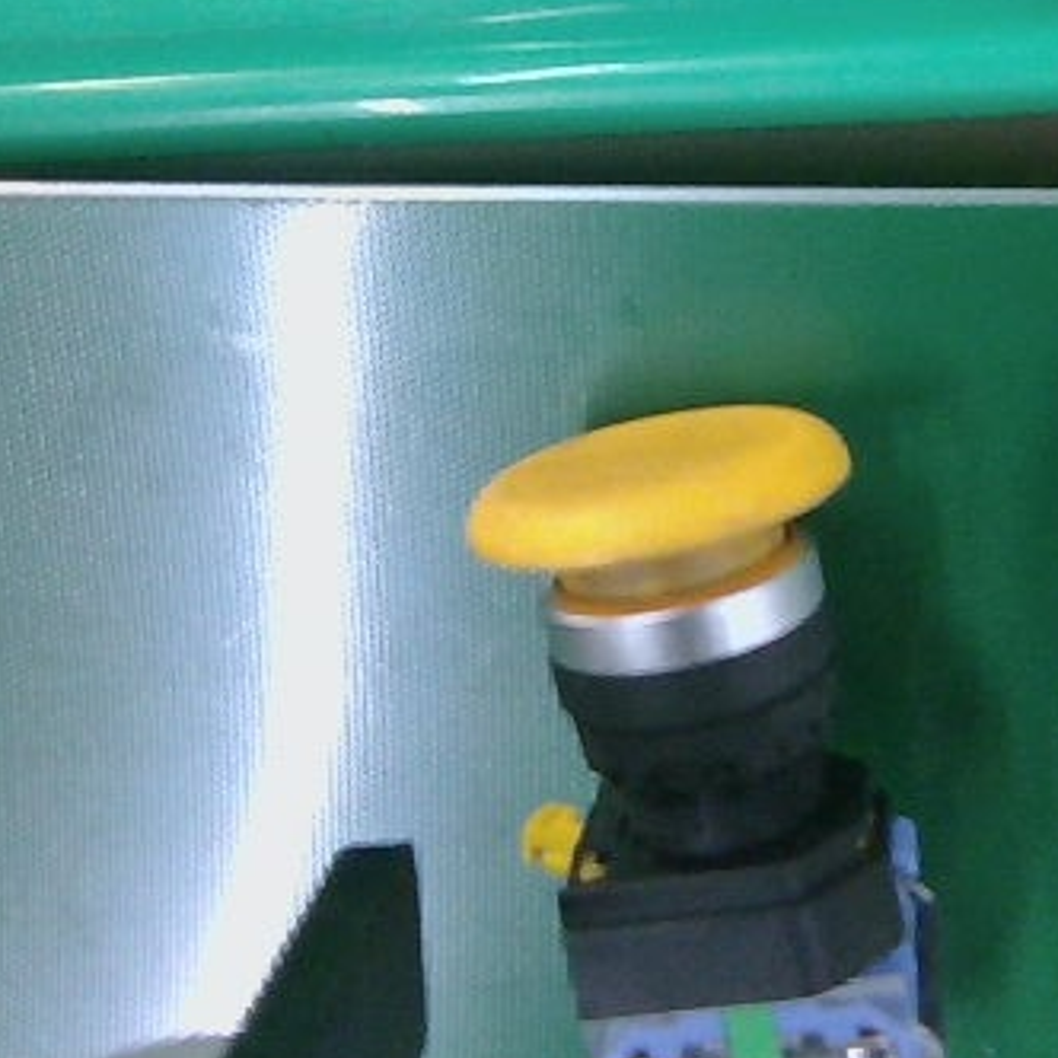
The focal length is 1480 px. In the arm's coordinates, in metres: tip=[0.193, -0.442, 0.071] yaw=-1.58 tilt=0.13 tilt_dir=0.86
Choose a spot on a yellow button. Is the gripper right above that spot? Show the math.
Yellow button: pixel (680, 654)
Where the gripper would land: (862, 872)
Gap right in the image ≈ -0.014 m
Gap up in the image ≈ 0.029 m
Image right, in the arm's axes = (cos(yaw), sin(yaw)) = (cos(-1.58), sin(-1.58)) = (-0.009, -1.000)
Image up, in the arm's axes = (-sin(yaw), cos(yaw)) = (1.000, -0.009)
Move = gap right × image right + gap up × image up = -0.014 × (-0.009, -1.000) + 0.029 × (1.000, -0.009) = (0.029, 0.014) m
Goal = tip + move = (0.193, -0.442) + (0.029, 0.014) = (0.222, -0.428) m
Distance to move = √(0.029² + 0.014²) = 0.032 m
Lined up (within 0.02 m)? 0.032 ≥ 0.02, so no
